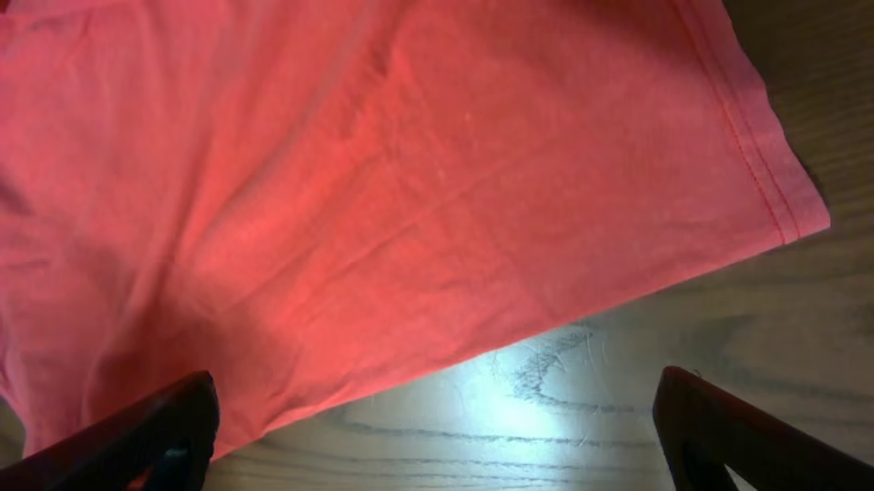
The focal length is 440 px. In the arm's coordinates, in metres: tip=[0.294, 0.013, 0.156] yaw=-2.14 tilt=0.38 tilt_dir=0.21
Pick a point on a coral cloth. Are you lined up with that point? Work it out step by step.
Coral cloth: pixel (337, 188)
Going straight down, the gripper lands at: (514, 260)
Offset right in the image ≈ -0.111 m
Offset up in the image ≈ 0.040 m
Image right, in the arm's axes = (cos(yaw), sin(yaw)) = (cos(-2.14), sin(-2.14)) = (-0.539, -0.842)
Image up, in the arm's axes = (-sin(yaw), cos(yaw)) = (0.842, -0.539)
Move = offset right × image right + offset up × image up = -0.111 × (-0.539, -0.842) + 0.040 × (0.842, -0.539) = (0.094, 0.072) m
New position = tip + move = (0.294, 0.013) + (0.094, 0.072) = (0.388, 0.085) m
Length of the move = √(0.094² + 0.072²) = 0.118 m
Lined up (within 0.02 m)? 0.118 ≥ 0.02, so no
